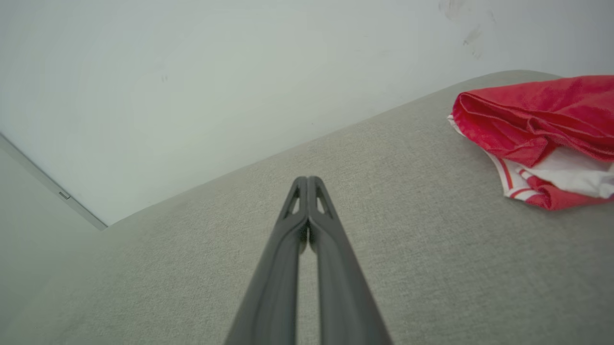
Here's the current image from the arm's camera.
The depth of the garment at <532, 120> is 7.6 inches.
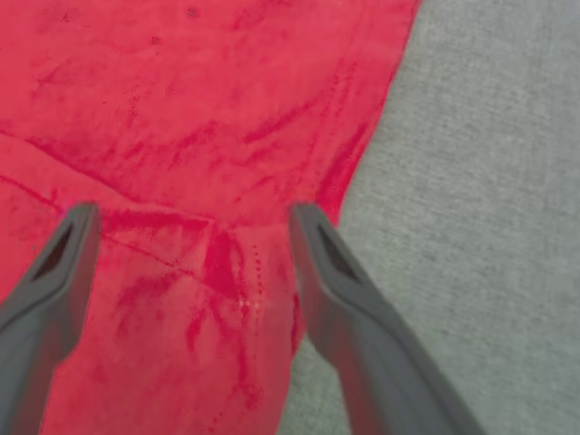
The depth of the red cloth at <153, 40> is 6.4 inches.
